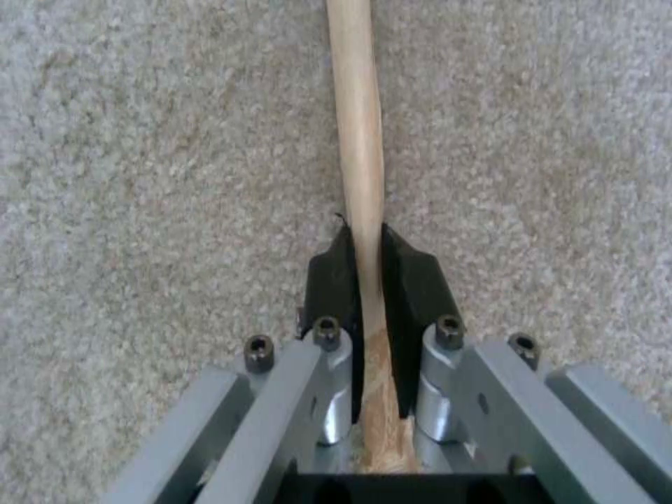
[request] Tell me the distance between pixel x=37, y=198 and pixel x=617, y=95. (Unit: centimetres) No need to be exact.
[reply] 22 centimetres.
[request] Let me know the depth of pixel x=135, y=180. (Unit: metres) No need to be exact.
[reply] 0.11 metres.
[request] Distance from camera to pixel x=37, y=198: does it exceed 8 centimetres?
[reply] Yes.
